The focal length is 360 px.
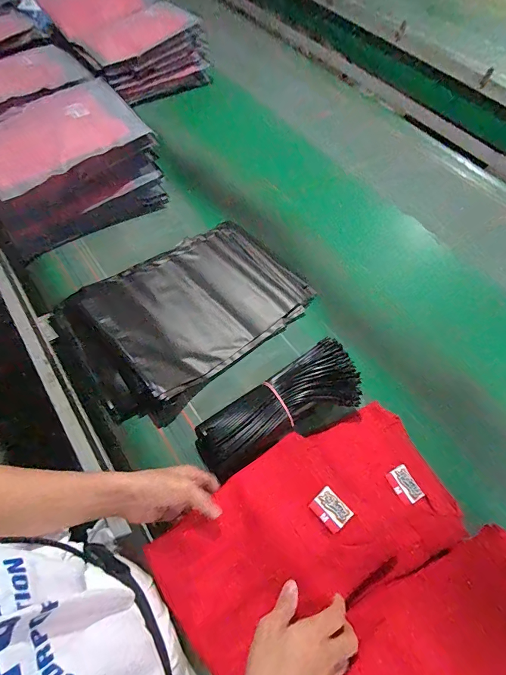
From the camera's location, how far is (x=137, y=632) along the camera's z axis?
0.361 m

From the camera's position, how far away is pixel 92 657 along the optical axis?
29.5 centimetres

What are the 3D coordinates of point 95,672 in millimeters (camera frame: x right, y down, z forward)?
(-125, 264, 290)

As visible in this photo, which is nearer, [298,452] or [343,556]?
[343,556]

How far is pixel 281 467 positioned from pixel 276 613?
0.183 metres

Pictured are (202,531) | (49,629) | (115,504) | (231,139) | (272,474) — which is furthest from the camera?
(231,139)

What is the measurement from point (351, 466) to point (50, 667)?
1.398 ft

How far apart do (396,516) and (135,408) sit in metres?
0.432

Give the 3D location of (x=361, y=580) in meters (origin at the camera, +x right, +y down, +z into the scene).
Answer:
(0.142, 0.319, 0.479)

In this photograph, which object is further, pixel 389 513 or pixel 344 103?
pixel 344 103

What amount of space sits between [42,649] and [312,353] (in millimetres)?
468

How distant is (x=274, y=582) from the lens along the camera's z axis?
0.480 m

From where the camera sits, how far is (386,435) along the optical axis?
0.585 m

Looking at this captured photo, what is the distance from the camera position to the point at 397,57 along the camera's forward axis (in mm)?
1081

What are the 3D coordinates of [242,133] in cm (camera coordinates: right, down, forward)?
(-2.5, -47.4, 84.6)

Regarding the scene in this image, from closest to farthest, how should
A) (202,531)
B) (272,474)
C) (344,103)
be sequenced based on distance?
(202,531)
(272,474)
(344,103)

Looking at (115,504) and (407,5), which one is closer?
(115,504)

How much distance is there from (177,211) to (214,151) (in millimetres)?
164

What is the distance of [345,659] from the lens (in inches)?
15.45

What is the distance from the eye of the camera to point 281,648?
375 millimetres

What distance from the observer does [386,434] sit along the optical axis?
58.6 cm

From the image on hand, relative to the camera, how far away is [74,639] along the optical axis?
28.9cm

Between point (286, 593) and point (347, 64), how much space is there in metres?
1.158
